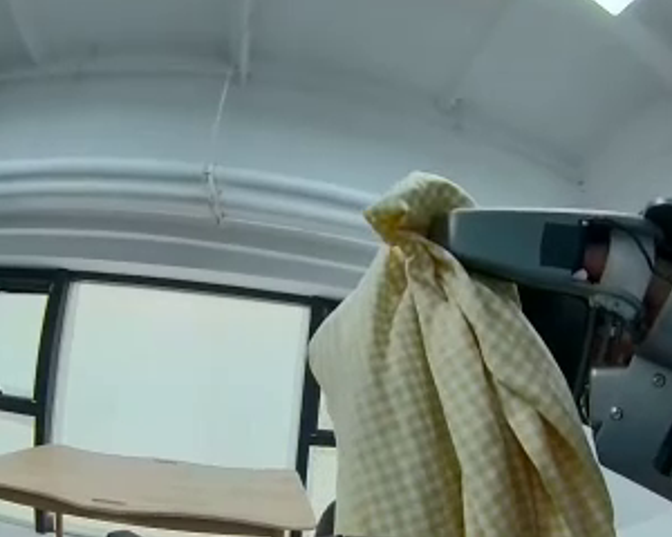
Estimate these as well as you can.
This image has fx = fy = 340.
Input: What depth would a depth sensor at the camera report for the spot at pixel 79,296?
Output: Approx. 2.00 m
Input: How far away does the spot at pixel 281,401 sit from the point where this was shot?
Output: Approx. 2.03 m
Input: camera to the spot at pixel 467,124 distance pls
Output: Approx. 2.62 m
